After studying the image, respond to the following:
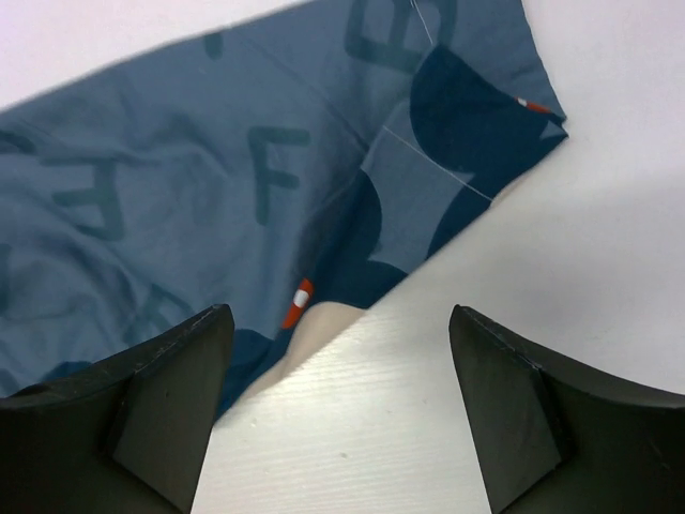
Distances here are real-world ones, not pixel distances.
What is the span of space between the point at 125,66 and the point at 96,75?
0.021m

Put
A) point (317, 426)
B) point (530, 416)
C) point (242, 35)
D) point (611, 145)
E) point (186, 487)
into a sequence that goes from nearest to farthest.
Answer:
1. point (530, 416)
2. point (186, 487)
3. point (611, 145)
4. point (242, 35)
5. point (317, 426)

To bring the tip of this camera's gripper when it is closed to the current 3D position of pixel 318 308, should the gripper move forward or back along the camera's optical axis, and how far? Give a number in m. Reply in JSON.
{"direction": "forward", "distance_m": 0.109}

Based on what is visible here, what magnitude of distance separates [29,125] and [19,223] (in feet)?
0.214

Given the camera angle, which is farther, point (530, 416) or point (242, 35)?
point (242, 35)

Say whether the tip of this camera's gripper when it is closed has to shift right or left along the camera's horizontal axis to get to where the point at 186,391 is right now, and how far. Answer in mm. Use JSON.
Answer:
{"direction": "left", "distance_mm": 39}

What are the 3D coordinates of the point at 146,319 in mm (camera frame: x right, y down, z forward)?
(-126, 42, 275)

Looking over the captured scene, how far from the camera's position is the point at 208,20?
24.7 cm

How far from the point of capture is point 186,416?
107mm

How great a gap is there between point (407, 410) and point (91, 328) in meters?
0.215

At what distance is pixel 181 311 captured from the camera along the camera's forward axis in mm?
270

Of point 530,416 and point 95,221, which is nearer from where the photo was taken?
point 530,416

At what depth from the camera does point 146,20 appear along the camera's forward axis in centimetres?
25.5

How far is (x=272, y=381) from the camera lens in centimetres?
26.7

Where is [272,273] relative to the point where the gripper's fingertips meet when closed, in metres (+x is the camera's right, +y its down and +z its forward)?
(-0.041, -0.010, 0.109)

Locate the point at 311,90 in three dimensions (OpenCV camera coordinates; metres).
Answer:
(-0.016, -0.095, 0.242)

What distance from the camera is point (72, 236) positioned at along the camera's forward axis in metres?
0.277

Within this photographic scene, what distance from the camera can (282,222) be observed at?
0.832 ft

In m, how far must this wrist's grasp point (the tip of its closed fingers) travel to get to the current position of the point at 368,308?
0.105

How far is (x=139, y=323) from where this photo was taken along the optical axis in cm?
27.6

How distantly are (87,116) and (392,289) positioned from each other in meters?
0.221

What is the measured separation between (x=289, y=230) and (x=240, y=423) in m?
0.130

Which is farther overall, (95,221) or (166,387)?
(95,221)

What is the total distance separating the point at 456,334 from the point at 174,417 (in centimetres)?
8.9

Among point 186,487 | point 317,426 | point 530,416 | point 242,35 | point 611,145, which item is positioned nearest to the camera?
point 530,416

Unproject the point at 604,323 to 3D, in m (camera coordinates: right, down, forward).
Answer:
(0.148, 0.038, 0.233)

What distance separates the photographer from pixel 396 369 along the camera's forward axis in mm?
254
